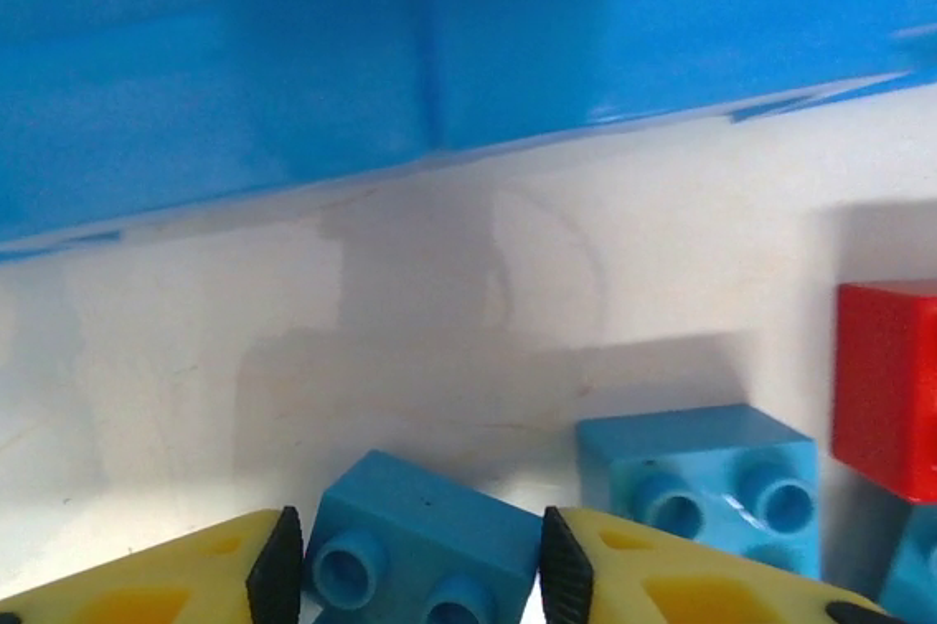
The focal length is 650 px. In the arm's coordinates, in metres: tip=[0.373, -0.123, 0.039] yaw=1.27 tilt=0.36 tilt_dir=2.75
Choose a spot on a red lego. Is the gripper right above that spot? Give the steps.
Red lego: pixel (883, 436)
Where the gripper would land: (420, 541)
Error right in the image ≈ 0.073 m
Error up in the image ≈ 0.011 m
Image right, in the arm's axes = (cos(yaw), sin(yaw)) = (cos(1.27), sin(1.27)) = (0.296, 0.955)
Image up, in the arm's axes = (-sin(yaw), cos(yaw)) = (-0.955, 0.296)
Move = error right × image right + error up × image up = 0.073 × (0.296, 0.955) + 0.011 × (-0.955, 0.296) = (0.011, 0.073) m
New position = tip + move = (0.373, -0.123) + (0.011, 0.073) = (0.384, -0.050) m
Distance to move = √(0.011² + 0.073²) = 0.074 m
Lined up (within 0.02 m)? 0.074 ≥ 0.02, so no
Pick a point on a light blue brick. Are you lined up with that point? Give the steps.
Light blue brick: pixel (723, 477)
Where the gripper would land: (420, 541)
Error right in the image ≈ 0.045 m
Error up in the image ≈ 0.008 m
Image right, in the arm's axes = (cos(yaw), sin(yaw)) = (cos(1.27), sin(1.27)) = (0.296, 0.955)
Image up, in the arm's axes = (-sin(yaw), cos(yaw)) = (-0.955, 0.296)
Move = error right × image right + error up × image up = 0.045 × (0.296, 0.955) + 0.008 × (-0.955, 0.296) = (0.006, 0.045) m
New position = tip + move = (0.373, -0.123) + (0.006, 0.045) = (0.379, -0.078) m
Distance to move = √(0.006² + 0.045²) = 0.045 m
Lined up (within 0.02 m)? 0.045 ≥ 0.02, so no
